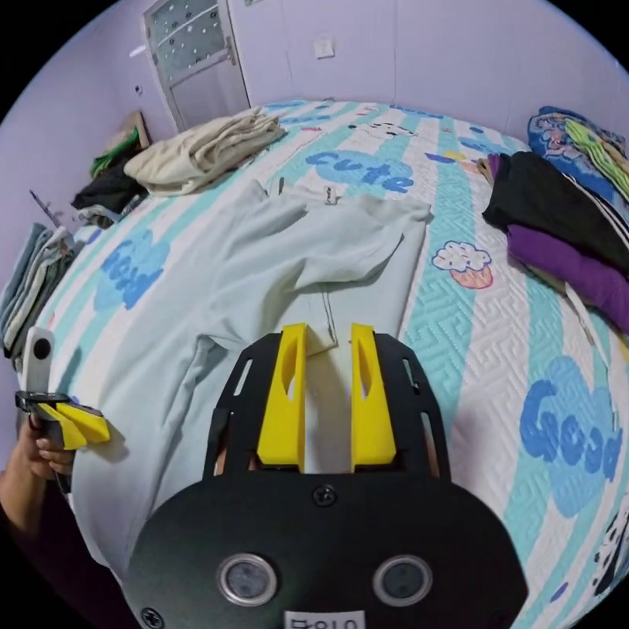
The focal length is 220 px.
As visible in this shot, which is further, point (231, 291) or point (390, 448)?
point (231, 291)

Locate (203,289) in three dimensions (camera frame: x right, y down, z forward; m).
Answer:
(-0.131, -0.031, 0.240)

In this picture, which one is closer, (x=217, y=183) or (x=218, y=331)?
(x=218, y=331)

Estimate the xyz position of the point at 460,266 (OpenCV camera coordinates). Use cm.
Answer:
(16.9, -5.9, 21.7)

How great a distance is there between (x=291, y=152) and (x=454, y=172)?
36.3cm

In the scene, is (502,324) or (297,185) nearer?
(502,324)

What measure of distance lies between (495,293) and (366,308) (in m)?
0.16

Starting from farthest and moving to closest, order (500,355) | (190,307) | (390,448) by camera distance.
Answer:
(190,307) → (500,355) → (390,448)

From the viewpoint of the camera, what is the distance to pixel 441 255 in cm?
22.8

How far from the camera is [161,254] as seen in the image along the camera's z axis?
30.8cm

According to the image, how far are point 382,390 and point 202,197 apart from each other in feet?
1.61

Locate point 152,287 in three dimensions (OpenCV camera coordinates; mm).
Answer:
(-236, -43, 268)

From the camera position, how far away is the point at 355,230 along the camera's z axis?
0.813ft

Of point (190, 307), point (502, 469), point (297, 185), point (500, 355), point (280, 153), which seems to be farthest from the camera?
point (280, 153)

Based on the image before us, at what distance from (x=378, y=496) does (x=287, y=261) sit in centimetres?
22.6

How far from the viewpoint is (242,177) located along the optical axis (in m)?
0.40

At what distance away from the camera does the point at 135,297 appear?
264 mm

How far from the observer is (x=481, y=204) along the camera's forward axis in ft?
0.88

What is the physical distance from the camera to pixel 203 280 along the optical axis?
248 millimetres

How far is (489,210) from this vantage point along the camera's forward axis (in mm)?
234

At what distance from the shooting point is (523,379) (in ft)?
0.48

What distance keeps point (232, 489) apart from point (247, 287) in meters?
0.19

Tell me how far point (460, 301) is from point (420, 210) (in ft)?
0.47
